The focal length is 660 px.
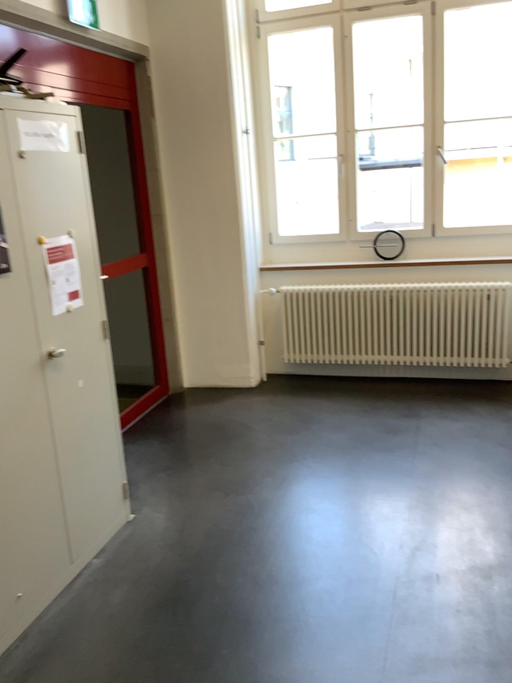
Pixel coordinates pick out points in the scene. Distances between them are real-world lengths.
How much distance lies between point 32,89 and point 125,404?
2.15m

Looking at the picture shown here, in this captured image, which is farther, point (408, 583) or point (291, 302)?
point (291, 302)

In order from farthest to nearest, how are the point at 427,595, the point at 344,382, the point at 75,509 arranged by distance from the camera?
the point at 344,382 > the point at 75,509 > the point at 427,595

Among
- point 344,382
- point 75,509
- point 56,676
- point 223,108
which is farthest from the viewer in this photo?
point 344,382

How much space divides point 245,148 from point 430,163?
4.45 feet

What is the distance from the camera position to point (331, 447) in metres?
3.81

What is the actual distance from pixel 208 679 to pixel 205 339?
3.06m

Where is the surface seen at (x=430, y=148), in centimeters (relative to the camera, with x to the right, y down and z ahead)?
(126, -140, 479)

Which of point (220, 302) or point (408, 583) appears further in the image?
point (220, 302)

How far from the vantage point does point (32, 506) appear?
250cm

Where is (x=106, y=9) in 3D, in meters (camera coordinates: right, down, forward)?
(-0.90, -2.01, 3.98)

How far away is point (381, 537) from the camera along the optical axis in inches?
113

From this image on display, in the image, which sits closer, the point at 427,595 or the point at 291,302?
the point at 427,595

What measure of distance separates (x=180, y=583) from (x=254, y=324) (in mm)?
2627

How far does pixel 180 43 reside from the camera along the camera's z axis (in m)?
4.47

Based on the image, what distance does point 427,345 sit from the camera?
15.7 ft

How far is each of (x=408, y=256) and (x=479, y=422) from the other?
1413mm

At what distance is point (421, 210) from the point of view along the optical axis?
193 inches

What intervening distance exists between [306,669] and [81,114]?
12.1 feet

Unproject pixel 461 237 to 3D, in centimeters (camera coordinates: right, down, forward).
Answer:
(145, -73, 470)

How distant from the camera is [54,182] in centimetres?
259

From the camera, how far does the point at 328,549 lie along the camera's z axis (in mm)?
2801

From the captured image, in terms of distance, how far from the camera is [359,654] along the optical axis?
219cm
